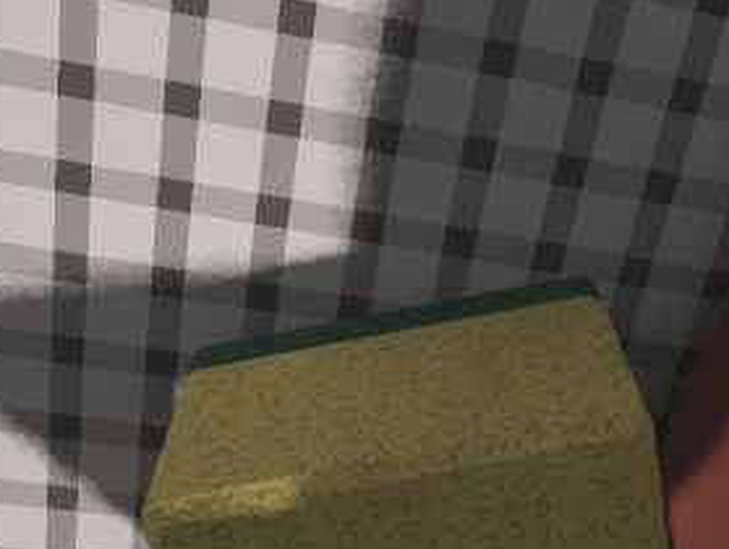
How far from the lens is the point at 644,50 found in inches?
5.54

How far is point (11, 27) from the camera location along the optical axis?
0.467 ft

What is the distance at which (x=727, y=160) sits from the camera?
0.146m

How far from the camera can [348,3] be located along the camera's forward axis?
14.0 centimetres

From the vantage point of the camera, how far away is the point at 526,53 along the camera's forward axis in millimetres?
141

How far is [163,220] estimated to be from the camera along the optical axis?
152mm

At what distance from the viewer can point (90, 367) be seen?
16.1cm
